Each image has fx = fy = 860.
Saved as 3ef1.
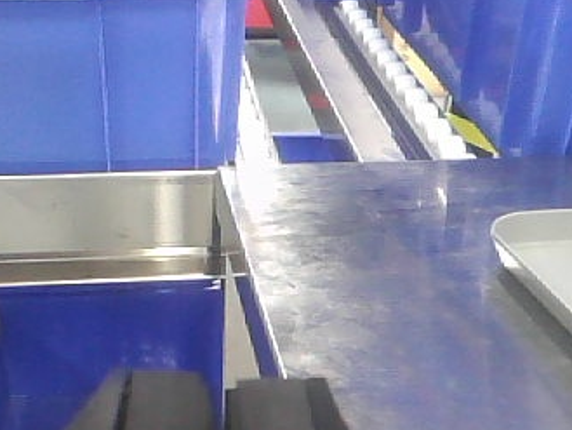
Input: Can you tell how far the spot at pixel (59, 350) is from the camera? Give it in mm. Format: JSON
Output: {"estimate_mm": 1160}
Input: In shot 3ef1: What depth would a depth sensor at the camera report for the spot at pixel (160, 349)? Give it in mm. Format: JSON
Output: {"estimate_mm": 1226}
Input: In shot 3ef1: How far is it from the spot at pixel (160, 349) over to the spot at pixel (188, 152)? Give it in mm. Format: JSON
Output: {"estimate_mm": 652}
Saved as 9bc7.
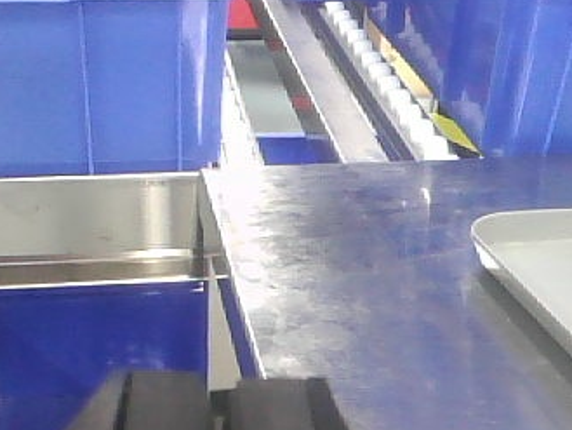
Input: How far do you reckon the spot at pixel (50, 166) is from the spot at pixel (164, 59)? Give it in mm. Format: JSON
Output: {"estimate_mm": 114}
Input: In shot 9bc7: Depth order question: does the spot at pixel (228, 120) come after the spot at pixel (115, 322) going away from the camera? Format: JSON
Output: {"estimate": false}
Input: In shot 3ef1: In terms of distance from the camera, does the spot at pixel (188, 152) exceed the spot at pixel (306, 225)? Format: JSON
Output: {"estimate": true}
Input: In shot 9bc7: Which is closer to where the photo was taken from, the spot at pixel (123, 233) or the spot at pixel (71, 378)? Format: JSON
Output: {"estimate": "spot at pixel (123, 233)"}
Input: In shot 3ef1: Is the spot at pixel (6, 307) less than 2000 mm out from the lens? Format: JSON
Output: {"estimate": true}
